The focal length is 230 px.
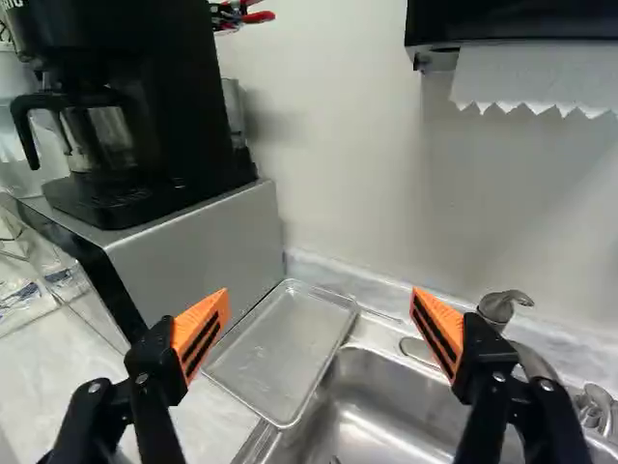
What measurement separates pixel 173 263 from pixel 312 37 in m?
0.473

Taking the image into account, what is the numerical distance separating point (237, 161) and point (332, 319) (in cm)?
42.8

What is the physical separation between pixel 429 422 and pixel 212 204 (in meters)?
0.631

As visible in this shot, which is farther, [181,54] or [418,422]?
[418,422]

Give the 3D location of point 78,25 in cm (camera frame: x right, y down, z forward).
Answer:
(-25.9, -23.3, 23.2)

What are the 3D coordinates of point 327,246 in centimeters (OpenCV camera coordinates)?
(2.8, 1.7, 63.6)

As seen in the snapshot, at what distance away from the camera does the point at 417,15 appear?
0.204 m

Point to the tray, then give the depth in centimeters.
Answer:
[284, 354], 49.9 centimeters

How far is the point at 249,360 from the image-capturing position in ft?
1.599

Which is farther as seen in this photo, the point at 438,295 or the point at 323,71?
the point at 438,295

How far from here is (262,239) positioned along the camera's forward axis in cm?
55.2

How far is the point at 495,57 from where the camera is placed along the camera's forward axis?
19.8 centimetres

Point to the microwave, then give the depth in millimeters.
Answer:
(199,256), 405 millimeters

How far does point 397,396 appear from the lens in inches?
20.00

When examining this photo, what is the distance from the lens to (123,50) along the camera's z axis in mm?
272

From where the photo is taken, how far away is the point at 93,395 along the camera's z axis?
95mm

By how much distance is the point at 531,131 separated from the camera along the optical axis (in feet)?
1.135

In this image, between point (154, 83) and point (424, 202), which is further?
point (424, 202)

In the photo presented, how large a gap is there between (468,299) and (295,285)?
0.433 metres
